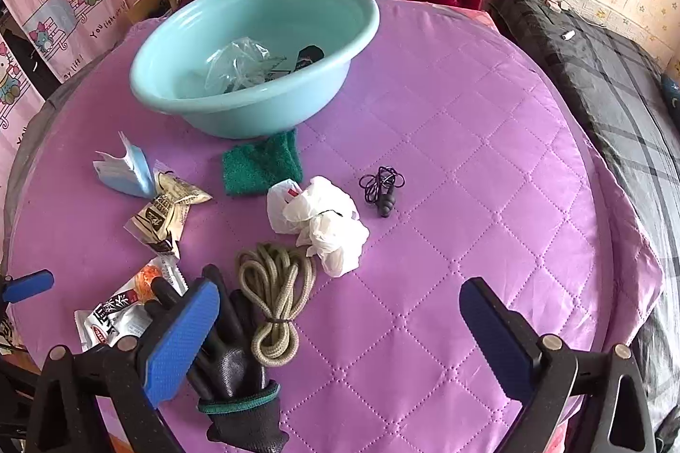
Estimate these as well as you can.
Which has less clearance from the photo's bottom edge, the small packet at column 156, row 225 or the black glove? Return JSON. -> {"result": "the black glove"}
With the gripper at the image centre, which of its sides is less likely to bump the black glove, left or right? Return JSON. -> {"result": "right"}
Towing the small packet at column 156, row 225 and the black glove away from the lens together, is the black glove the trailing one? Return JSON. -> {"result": "yes"}
